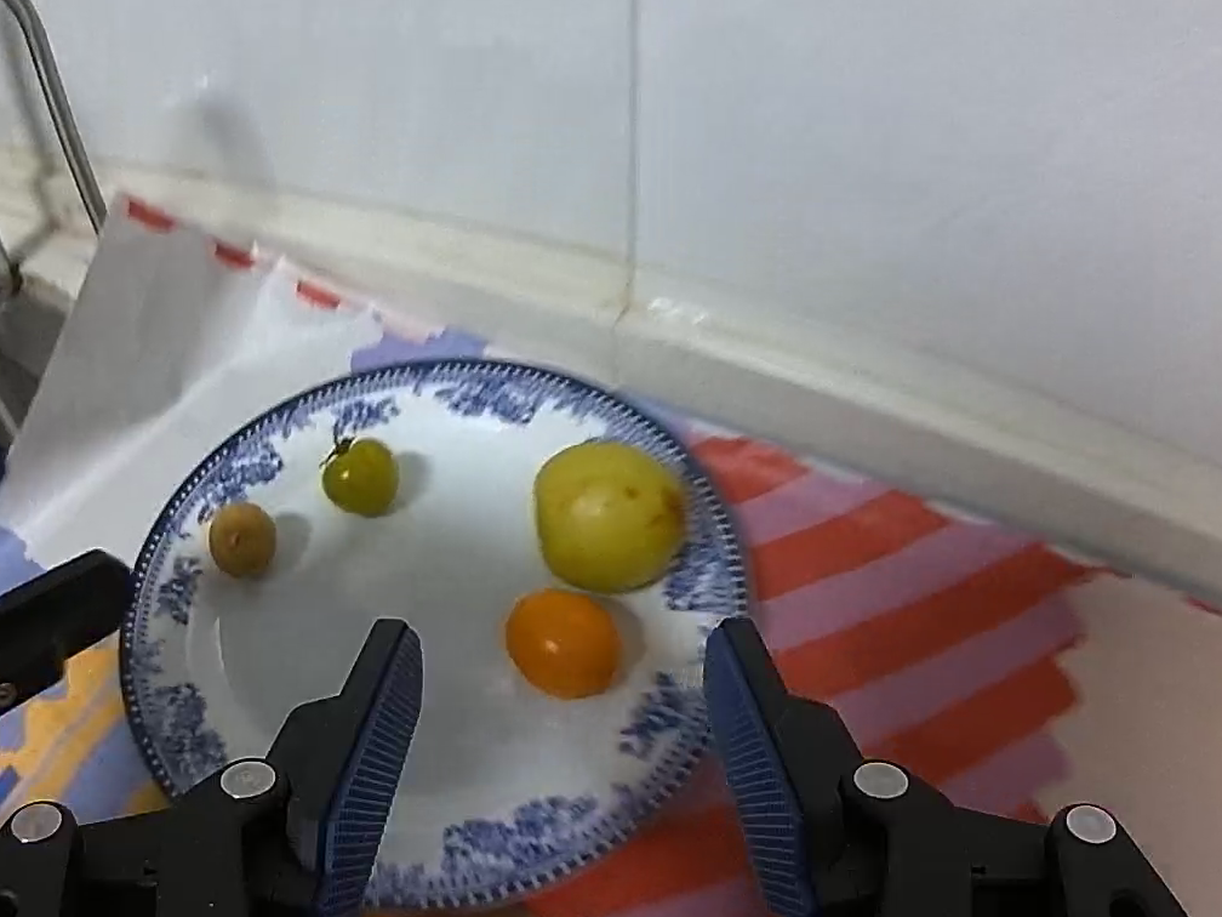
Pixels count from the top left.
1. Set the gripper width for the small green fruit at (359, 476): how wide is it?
My estimate is 2.9 centimetres.
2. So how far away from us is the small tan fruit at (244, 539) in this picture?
It's about 24.6 centimetres away.
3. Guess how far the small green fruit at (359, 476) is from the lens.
I'd say 26.2 centimetres.
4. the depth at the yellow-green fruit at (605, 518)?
About 21.9 centimetres.
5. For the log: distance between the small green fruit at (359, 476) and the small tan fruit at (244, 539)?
About 4.8 centimetres.
